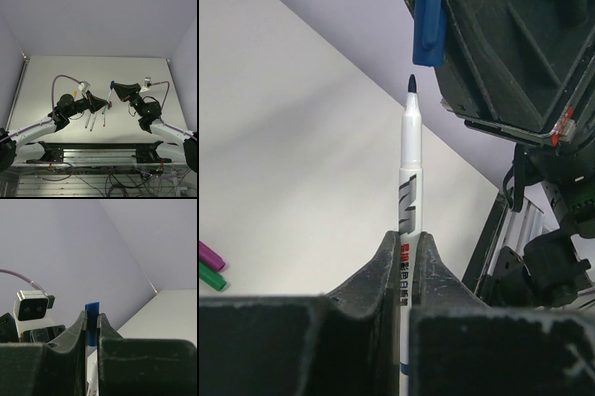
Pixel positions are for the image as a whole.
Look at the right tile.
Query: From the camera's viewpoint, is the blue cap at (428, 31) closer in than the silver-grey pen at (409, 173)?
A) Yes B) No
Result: A) Yes
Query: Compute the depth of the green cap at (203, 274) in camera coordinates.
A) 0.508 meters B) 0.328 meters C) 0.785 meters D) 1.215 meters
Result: B) 0.328 meters
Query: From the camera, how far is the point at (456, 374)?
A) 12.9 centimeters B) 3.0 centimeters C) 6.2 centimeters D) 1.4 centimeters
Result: B) 3.0 centimeters
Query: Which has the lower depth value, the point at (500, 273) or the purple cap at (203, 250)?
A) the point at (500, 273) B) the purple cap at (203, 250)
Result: B) the purple cap at (203, 250)
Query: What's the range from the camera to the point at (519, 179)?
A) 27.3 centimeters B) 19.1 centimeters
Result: A) 27.3 centimeters
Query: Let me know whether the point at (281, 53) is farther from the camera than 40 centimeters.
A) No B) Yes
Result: B) Yes
